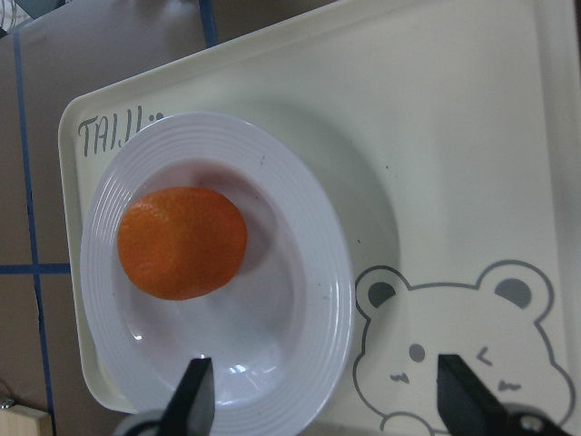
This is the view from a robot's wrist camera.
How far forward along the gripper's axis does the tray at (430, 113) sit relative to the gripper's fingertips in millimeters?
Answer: Around 83 mm
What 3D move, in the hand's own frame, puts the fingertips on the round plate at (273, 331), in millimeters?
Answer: 25 mm left, then 33 mm down, then 125 mm forward
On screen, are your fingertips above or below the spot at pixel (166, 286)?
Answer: Below
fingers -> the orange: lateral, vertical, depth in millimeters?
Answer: 74 mm left, then 38 mm up, then 85 mm forward
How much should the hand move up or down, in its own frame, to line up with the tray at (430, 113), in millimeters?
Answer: 107 mm up
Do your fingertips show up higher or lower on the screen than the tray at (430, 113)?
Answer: Lower
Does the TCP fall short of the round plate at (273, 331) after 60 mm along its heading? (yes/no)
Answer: Yes
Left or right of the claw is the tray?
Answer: Right
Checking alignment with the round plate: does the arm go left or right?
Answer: Left
